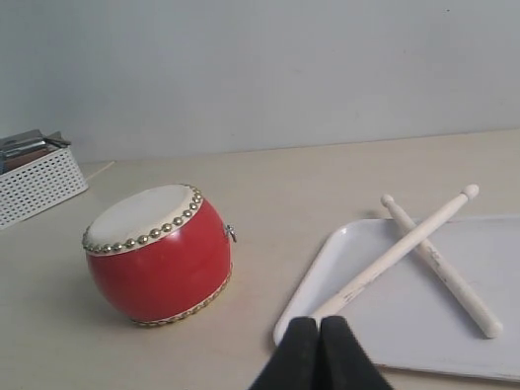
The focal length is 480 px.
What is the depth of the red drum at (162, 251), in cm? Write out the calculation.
True size ≈ 13.2 cm
Edge pixels: (109, 301), (212, 206)
Size in the image = √((212 - 109)² + (301 - 206)²) = 140 px
Distance from the camera = focal length × true size / size in the image = 480 × 13.2 / 140 = 45.3 cm
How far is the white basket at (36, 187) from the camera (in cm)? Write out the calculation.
True size ≈ 8.7 cm
Edge pixels: (25, 165), (45, 209)
Size in the image = √((45 - 25)² + (209 - 165)²) = 48 px
Distance from the camera = focal length × true size / size in the image = 480 × 8.7 / 48 = 87.0 cm
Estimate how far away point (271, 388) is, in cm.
8.3
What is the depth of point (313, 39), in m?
0.68
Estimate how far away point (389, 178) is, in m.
0.63
